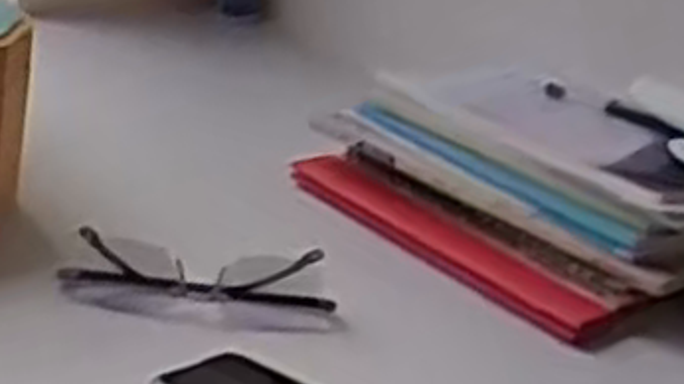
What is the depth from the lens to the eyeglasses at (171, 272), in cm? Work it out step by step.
Edge pixels: (56, 275), (336, 302)
Real size across the view ≈ 14.5 cm
Apparent size = sqrt((336 - 56)^2 + (302 - 275)^2) = 281 px
Focal length ≈ 1480 px
Distance from the camera = focal length * real size / apparent size = 1480 * 14.5 / 281 = 76.4 cm
